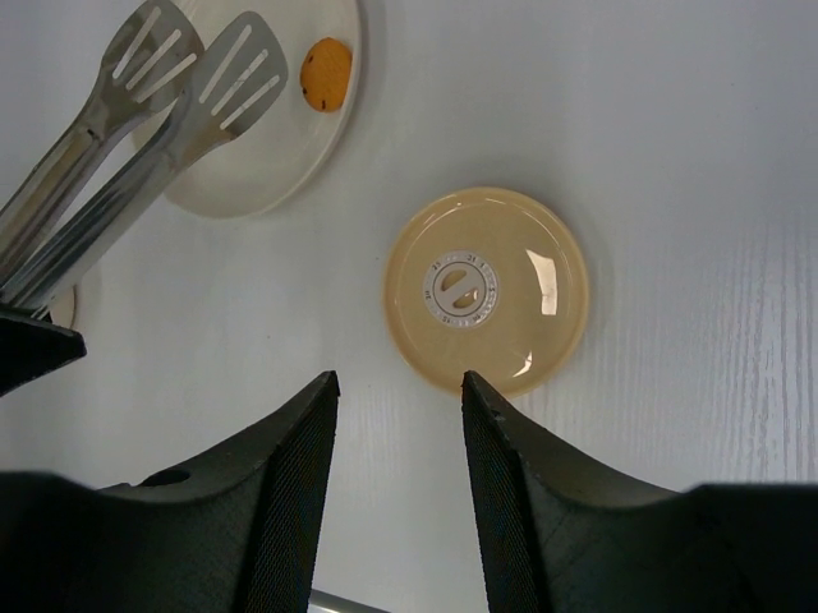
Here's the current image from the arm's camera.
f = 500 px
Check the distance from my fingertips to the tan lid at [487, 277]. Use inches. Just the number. 5.3
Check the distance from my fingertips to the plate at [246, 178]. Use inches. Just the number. 10.0
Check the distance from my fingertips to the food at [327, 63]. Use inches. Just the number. 9.4
